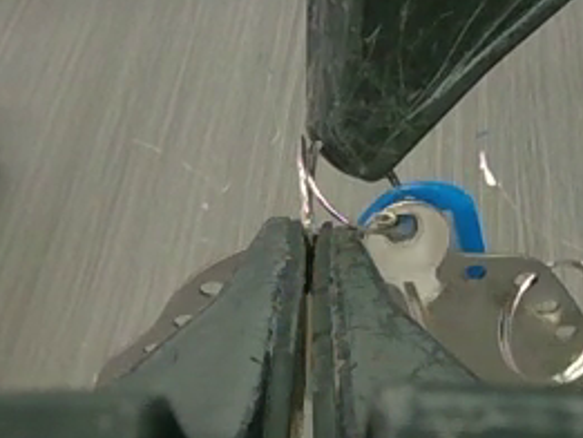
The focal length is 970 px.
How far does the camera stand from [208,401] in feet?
0.270

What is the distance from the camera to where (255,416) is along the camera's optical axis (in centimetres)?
7.7

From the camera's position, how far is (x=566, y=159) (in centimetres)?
56.1

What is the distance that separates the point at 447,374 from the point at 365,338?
1.1cm

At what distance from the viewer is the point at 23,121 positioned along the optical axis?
73.5 cm

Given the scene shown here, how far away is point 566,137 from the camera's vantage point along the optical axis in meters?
0.570

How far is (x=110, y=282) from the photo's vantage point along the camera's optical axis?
608 mm

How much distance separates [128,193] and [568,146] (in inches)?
11.32

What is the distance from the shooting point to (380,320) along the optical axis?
10.3cm

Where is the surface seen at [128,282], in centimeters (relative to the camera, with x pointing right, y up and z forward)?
(-10.0, -3.8, 60.3)

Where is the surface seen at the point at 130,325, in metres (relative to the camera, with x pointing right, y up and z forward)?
(-0.094, -0.061, 0.581)

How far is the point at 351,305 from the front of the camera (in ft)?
0.352

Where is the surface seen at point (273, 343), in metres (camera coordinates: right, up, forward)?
(-0.002, -0.012, 0.097)

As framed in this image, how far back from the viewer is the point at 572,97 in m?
0.586

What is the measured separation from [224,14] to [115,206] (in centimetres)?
19.1
